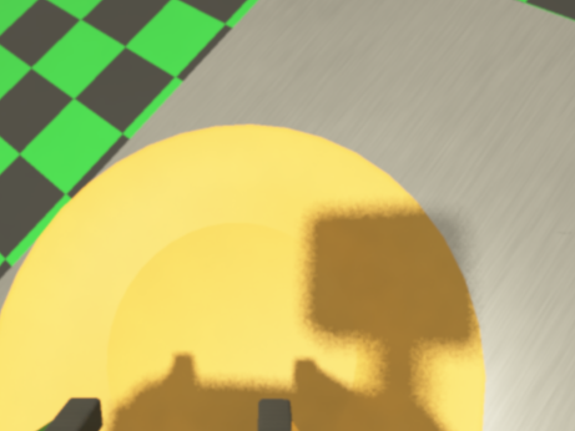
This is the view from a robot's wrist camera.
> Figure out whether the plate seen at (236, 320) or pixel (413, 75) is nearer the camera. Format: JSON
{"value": "plate seen at (236, 320)"}
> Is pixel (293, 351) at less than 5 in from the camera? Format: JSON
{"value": false}
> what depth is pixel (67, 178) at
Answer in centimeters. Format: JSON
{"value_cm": 22.7}
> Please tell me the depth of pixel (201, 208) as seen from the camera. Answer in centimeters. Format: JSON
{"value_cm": 19.8}
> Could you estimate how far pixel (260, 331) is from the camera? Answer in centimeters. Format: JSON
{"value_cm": 17.3}
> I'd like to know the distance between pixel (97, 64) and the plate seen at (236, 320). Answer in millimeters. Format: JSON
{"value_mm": 204}
